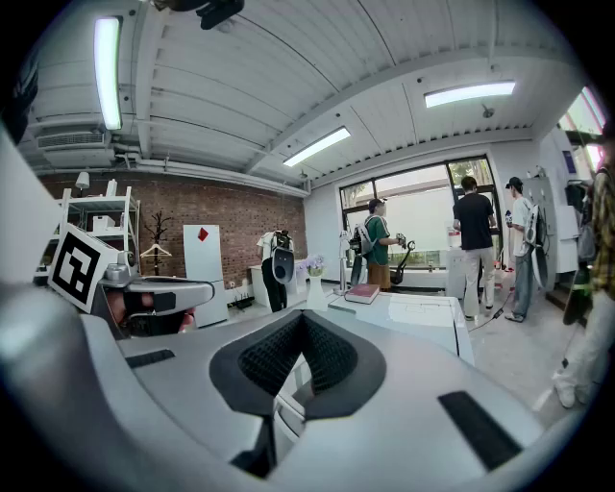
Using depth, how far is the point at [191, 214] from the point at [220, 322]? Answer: ~192 centimeters
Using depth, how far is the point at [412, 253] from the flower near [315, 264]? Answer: ~298 centimeters
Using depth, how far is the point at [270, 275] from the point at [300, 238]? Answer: ~230 centimeters
